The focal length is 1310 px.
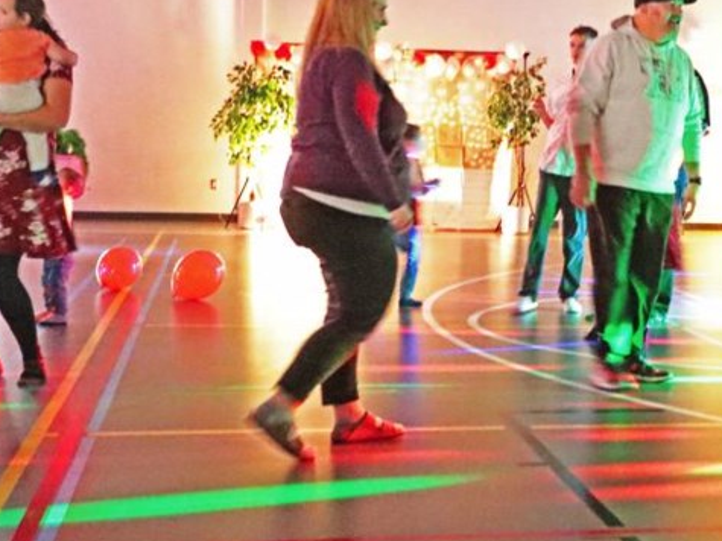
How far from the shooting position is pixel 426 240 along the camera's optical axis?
16.1m

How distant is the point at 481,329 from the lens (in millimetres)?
7963

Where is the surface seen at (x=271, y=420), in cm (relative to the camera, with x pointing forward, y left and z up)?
(446, 30, -50)

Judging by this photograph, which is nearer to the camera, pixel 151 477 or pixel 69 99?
pixel 151 477

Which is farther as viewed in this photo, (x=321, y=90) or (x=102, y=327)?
(x=102, y=327)

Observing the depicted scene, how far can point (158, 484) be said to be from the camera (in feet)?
14.1

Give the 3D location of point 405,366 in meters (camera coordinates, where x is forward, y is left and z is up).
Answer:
(6.59, -0.22, -0.48)

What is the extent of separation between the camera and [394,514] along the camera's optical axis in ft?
12.7

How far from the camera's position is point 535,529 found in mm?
3703

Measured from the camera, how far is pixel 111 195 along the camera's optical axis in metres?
19.3

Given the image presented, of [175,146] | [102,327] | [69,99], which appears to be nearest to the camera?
[69,99]

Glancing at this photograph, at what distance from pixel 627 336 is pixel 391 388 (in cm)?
114

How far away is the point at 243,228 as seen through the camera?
17.7 metres

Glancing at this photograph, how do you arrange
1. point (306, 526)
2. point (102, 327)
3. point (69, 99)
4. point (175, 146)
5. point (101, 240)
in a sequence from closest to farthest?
point (306, 526) < point (69, 99) < point (102, 327) < point (101, 240) < point (175, 146)

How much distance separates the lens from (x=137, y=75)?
752 inches

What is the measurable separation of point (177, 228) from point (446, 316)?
9.41 metres

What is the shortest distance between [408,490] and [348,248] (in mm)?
827

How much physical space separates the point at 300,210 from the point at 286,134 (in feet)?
45.7

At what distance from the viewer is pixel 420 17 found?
61.9 feet

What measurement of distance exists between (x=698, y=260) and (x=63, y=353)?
830cm

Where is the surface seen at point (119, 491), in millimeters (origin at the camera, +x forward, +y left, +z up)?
(4207, 752, -693)

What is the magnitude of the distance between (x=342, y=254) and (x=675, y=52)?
2.38 meters
